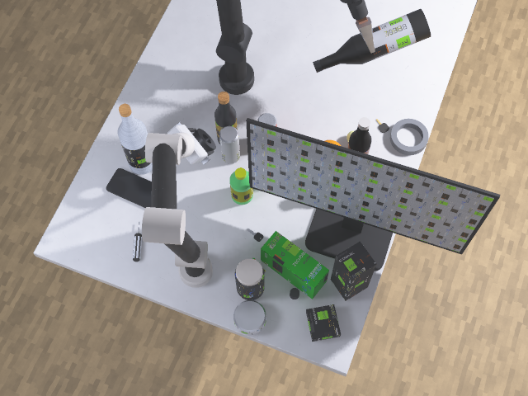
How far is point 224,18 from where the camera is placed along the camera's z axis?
6.623 feet

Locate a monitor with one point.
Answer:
[363, 195]

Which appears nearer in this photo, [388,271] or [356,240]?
[356,240]

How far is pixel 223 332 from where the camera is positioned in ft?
9.05

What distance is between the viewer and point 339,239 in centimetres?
211.3

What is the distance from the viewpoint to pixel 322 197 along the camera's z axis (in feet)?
6.48

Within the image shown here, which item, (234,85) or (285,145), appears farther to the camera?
(234,85)

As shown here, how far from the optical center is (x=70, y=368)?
2710 mm

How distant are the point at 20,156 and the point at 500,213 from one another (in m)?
1.87

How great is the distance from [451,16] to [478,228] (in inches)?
34.50

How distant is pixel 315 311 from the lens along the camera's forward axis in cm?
201.4

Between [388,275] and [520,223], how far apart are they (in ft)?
1.79

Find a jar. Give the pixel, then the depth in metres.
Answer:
(250, 279), 1.936 metres

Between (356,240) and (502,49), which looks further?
(502,49)

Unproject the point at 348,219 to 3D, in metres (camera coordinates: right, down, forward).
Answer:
(0.225, 0.056, 2.062)

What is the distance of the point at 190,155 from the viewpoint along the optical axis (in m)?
1.89

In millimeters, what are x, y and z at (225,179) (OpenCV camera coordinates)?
(-109, -53, 2200)

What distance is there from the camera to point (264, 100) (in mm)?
2306

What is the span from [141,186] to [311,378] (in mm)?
974
